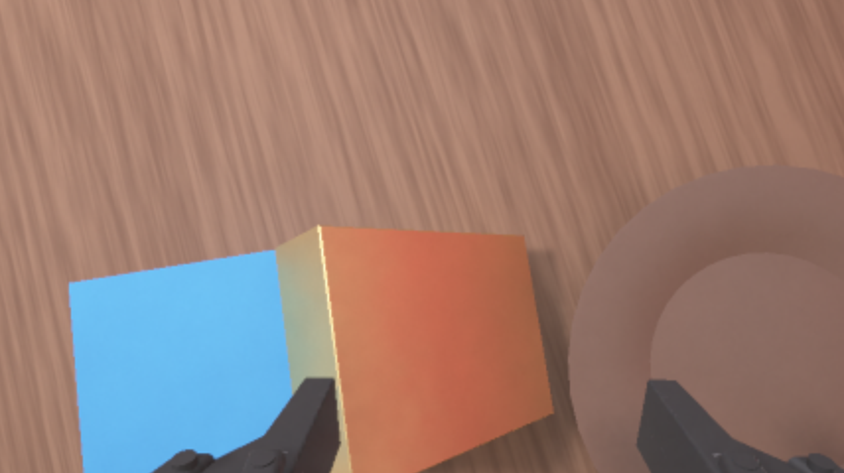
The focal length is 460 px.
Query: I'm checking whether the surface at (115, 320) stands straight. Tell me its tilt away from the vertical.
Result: About 90 degrees.
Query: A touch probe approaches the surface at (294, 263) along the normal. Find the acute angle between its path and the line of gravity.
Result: About 42 degrees.
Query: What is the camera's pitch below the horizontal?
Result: About 77 degrees.
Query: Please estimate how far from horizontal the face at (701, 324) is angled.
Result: About 0 degrees.
